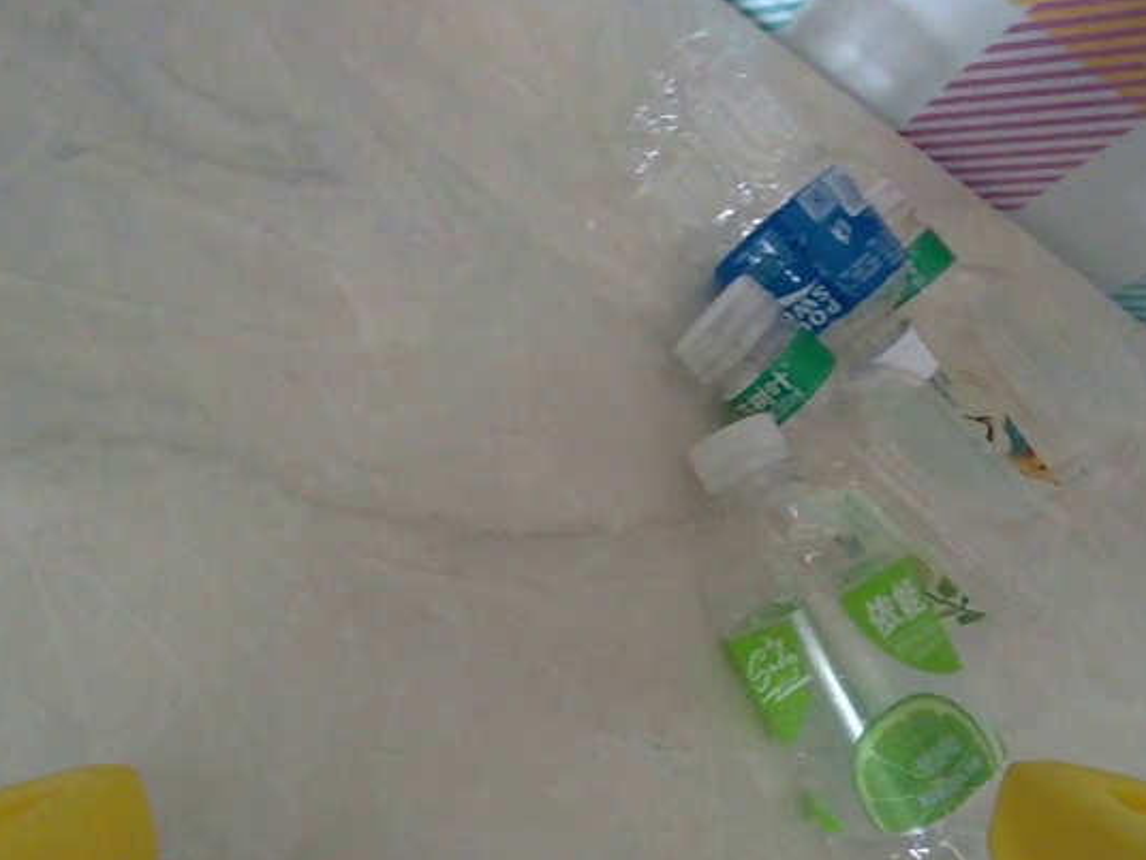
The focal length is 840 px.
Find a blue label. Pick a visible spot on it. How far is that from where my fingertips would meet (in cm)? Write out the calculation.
Where the fingertips would meet: at (570, 810), depth ~ 9.3 cm
Blue label: at (824, 253), depth ~ 31.0 cm
Forward = object depth - fingertip depth = 31.0 - 9.3 = 21.7 cm
Right of the fingertips ~ 9.6 cm
Down from the fingertips ~ -12.4 cm
Straight-line distance = sqrt(forward**2 + right**2 + down**2) = sqrt(21.7**2 + 9.6**2 + (-12.4)**2) = 26.8 cm
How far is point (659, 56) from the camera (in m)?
0.396
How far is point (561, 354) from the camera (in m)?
0.313
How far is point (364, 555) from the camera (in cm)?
25.7
